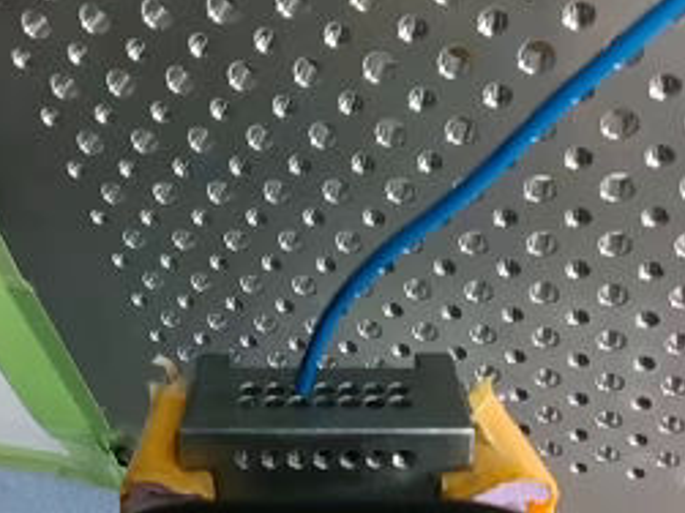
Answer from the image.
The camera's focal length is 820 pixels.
How far are the perforated metal counter near (683, 358) and the surface at (88, 402) from each other?
=> 25.4cm
What's the spatial distance between the surface at (222, 339) and the surface at (582, 1)?
=> 18.3cm
Calculate the distance from the surface at (137, 45) to the surface at (683, 186).
=> 15.8cm
How far is the perforated metal counter near (683, 358) from me, looking through this camera?
=> 26.8cm
Give the depth of the surface at (137, 45) relative to the camera.
=> 24.0cm
